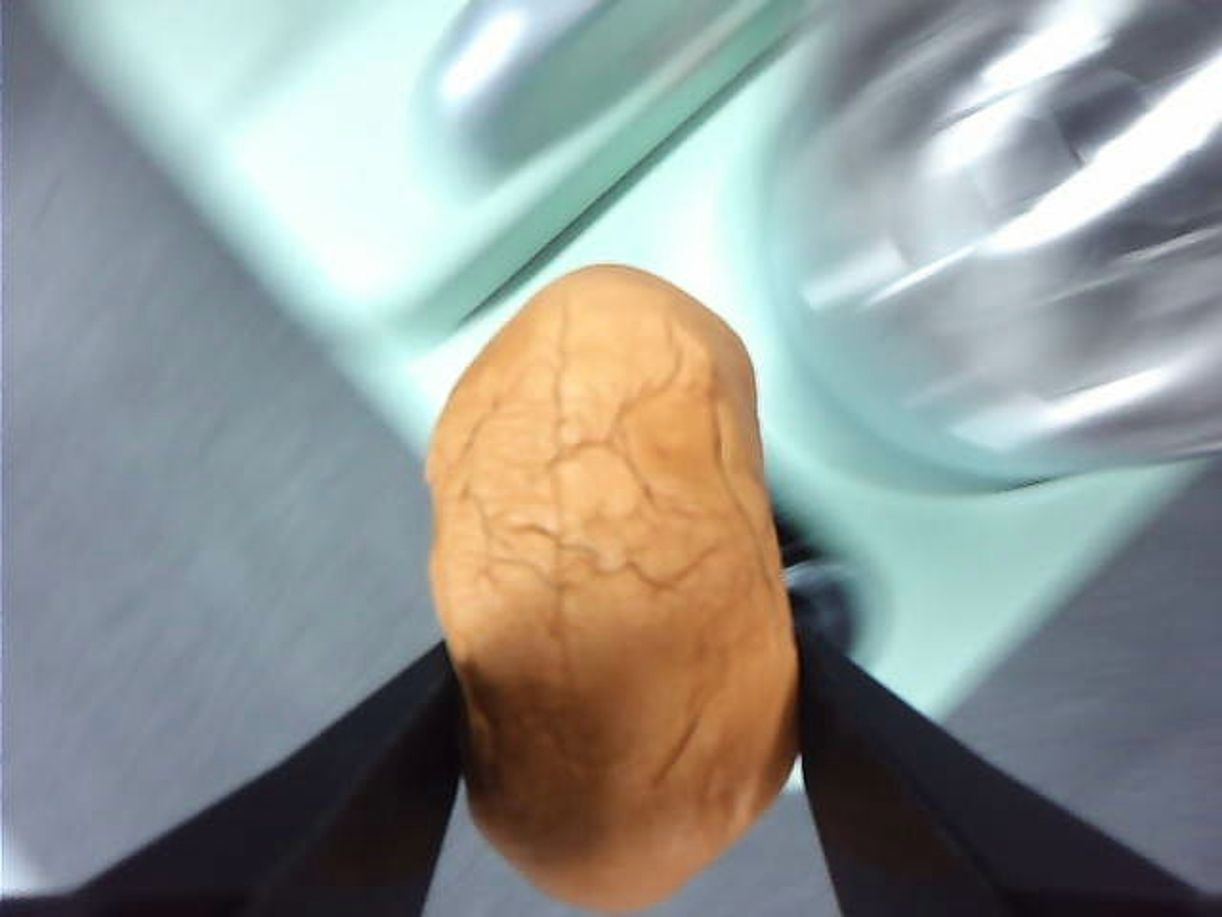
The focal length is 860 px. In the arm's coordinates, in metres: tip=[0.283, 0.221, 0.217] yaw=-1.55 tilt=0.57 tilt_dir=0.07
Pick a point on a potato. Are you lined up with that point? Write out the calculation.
Potato: at (608, 591)
Where the gripper would land: (633, 662)
Error right in the image ≈ -0.004 m
Error up in the image ≈ 0.009 m
Image right, in the arm's axes = (cos(yaw), sin(yaw)) = (cos(-1.55), sin(-1.55)) = (0.021, -1.000)
Image up, in the arm's axes = (-sin(yaw), cos(yaw)) = (1.000, 0.021)
Move = error right * image right + error up * image up = -0.004 * (0.021, -1.000) + 0.009 * (1.000, 0.021) = (0.009, 0.004) m
Goal = tip + move = (0.283, 0.221) + (0.009, 0.004) = (0.292, 0.225) m
Length of the move = sqrt(0.009^2 + 0.004^2) = 0.010 m
Lined up (within 0.02 m)? 0.010 < 0.02, so yes
